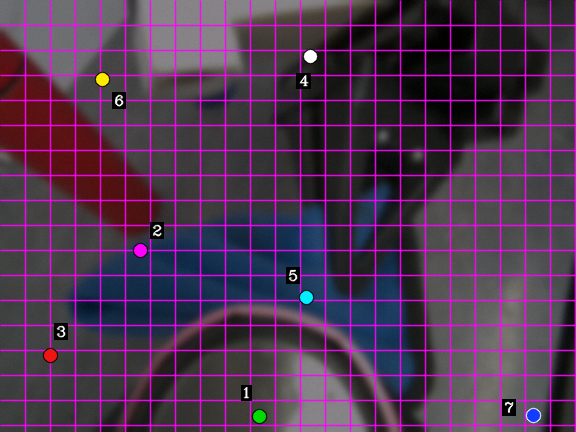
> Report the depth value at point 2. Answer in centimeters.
12.3cm.
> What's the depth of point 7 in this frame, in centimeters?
24.0cm.
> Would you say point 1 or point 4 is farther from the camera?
Point 4.
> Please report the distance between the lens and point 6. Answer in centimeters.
49.1cm.
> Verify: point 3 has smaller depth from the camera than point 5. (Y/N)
N.
